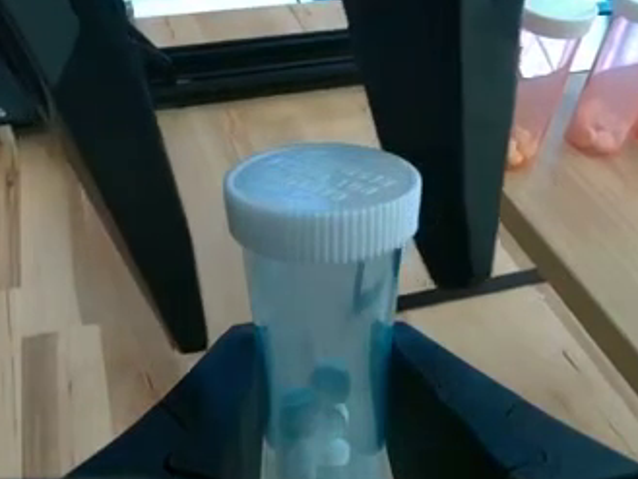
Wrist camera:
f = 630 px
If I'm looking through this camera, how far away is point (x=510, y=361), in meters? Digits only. 0.369
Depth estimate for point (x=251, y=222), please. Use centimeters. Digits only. 8.5
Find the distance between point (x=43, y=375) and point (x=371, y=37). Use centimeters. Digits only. 29.4
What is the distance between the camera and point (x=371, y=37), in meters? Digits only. 0.109
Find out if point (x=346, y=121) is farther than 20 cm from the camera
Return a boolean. True
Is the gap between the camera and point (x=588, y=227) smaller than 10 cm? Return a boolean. False
